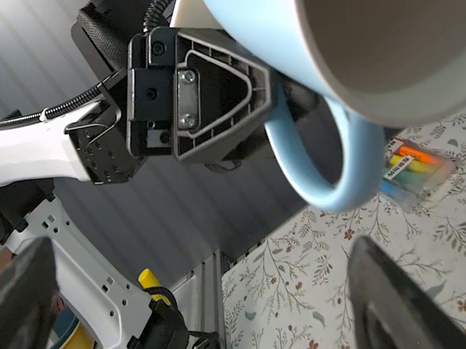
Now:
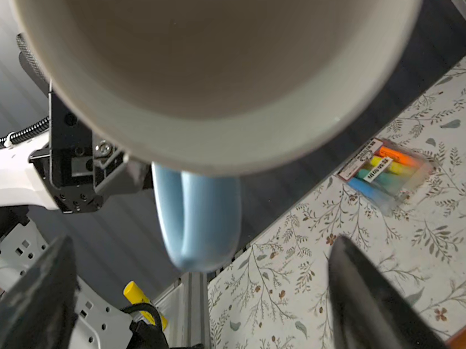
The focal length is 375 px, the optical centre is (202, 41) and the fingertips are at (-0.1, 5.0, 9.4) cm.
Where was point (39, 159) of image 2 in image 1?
[74, 131]
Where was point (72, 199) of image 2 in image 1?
[103, 169]
